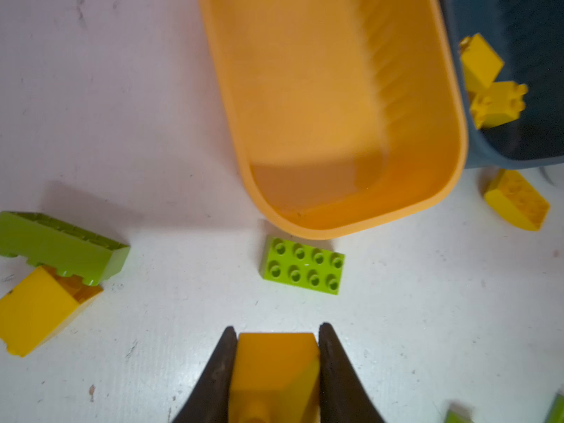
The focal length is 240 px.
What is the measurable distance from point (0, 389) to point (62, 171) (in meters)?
0.14

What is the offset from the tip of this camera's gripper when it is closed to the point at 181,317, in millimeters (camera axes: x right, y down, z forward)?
(-72, 27, 85)

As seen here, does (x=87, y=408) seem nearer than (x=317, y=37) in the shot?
Yes

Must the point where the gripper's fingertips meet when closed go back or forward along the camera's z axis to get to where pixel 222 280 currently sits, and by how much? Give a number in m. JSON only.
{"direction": "forward", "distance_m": 0.095}

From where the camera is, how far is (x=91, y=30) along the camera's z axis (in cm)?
17.1

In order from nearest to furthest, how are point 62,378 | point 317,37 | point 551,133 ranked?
point 62,378 → point 317,37 → point 551,133

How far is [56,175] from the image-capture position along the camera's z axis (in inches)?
6.36

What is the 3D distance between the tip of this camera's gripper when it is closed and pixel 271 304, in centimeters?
10.7

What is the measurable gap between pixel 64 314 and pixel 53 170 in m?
0.10

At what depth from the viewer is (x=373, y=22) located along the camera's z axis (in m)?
0.21

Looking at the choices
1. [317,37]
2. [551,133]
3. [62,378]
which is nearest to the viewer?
[62,378]

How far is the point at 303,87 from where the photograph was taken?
0.690 feet

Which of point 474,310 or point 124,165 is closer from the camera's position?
point 124,165

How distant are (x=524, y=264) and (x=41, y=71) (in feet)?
1.57

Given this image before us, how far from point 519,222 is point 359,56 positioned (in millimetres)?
226

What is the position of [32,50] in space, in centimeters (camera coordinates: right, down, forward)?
(-18.1, -10.9, 16.0)

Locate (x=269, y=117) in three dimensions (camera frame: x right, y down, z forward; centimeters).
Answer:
(-1.2, -7.5, 20.1)

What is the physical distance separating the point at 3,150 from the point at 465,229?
0.40 m

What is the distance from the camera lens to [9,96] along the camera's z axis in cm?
15.6

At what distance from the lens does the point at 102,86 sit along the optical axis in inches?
6.75

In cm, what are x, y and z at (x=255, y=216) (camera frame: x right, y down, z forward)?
(-2.3, 0.4, 19.8)

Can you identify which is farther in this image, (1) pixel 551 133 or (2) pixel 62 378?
(1) pixel 551 133

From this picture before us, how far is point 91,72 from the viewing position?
0.17m

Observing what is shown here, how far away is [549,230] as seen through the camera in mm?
286

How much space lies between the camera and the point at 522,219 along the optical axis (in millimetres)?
249

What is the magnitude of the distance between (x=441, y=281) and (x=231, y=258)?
0.685 ft

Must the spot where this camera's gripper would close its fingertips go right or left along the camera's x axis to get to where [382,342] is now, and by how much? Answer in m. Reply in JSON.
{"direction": "right", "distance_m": 0.098}
